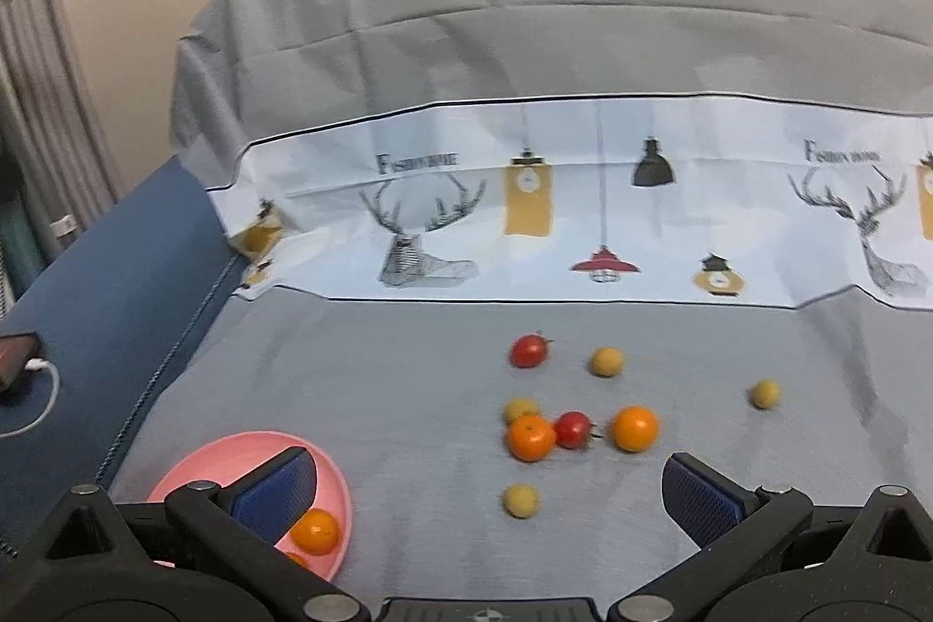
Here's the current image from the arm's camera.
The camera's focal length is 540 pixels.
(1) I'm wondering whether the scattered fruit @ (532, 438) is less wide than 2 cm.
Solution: no
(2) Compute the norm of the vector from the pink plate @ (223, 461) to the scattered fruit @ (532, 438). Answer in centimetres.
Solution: Somewhere around 27.9 cm.
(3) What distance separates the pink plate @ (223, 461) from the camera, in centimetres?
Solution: It's 43.4 cm away.
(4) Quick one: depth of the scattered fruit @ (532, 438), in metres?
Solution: It's 0.423 m away.
